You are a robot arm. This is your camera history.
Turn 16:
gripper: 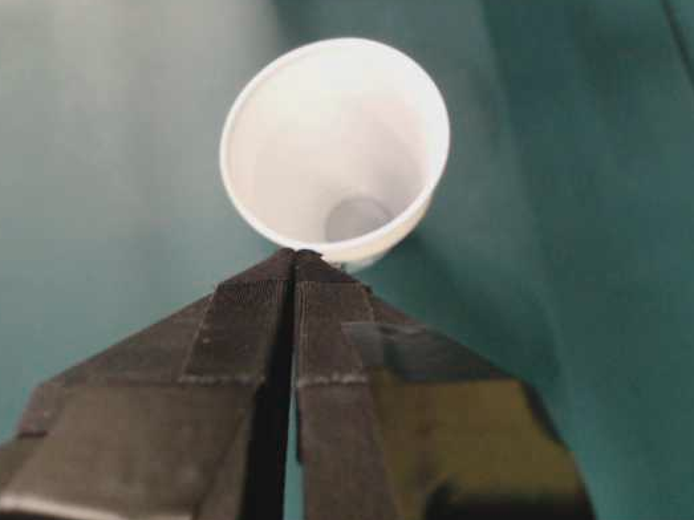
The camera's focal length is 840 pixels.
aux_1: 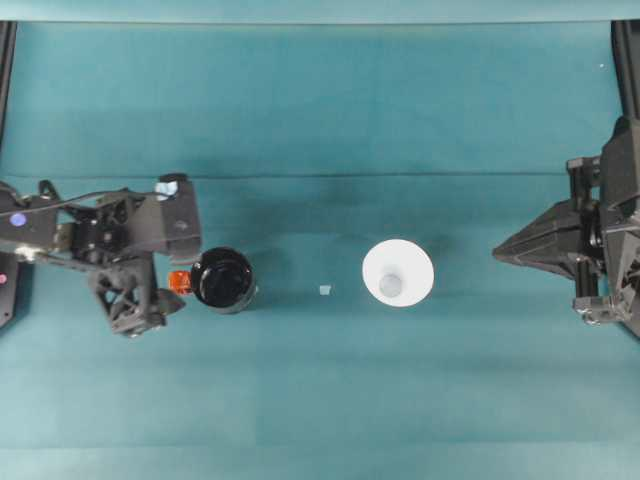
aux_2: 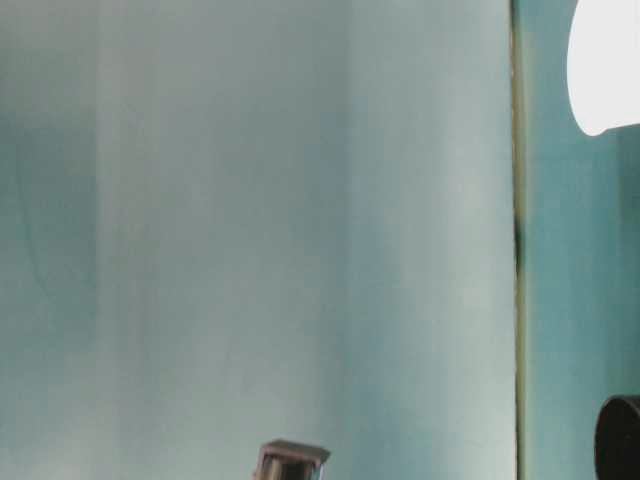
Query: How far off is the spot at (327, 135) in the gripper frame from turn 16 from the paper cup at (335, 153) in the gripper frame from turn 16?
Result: ~0.5 inches
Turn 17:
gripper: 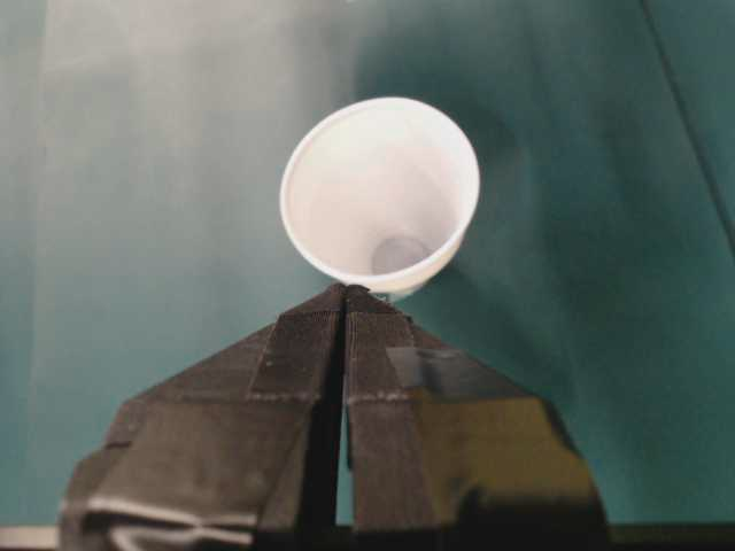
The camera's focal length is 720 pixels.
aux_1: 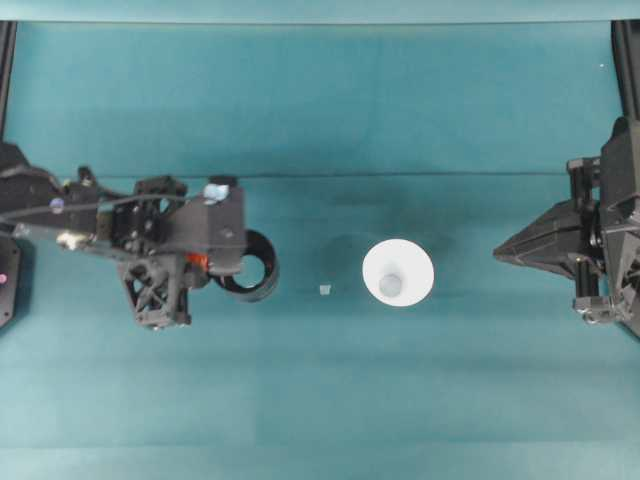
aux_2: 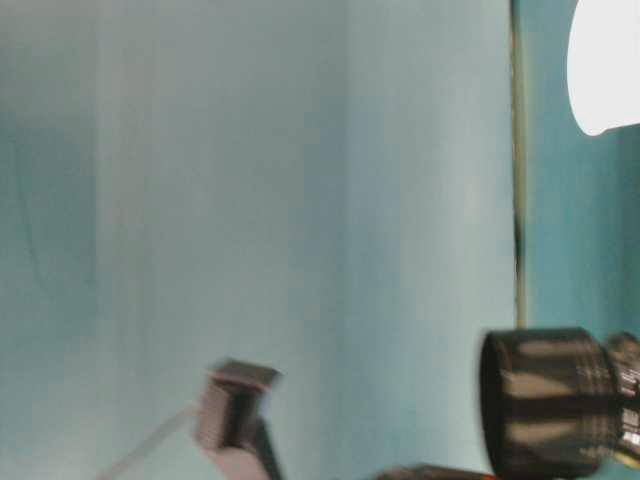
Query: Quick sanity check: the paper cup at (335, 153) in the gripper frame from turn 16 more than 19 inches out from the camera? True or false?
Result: False
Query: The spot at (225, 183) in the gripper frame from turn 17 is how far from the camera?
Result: ~14.8 inches
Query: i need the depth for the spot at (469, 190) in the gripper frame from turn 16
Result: ~13.6 inches
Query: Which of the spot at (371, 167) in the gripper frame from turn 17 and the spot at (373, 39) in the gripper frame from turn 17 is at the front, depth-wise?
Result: The spot at (371, 167) in the gripper frame from turn 17
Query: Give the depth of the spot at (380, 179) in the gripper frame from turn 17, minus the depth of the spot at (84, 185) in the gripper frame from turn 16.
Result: -2.0 inches
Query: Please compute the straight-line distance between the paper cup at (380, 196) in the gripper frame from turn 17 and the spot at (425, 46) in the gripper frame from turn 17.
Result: ~4.3 inches
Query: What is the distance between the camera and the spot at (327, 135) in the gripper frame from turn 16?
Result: ~12.8 inches
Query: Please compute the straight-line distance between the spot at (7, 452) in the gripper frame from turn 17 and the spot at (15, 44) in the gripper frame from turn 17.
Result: ~10.1 inches
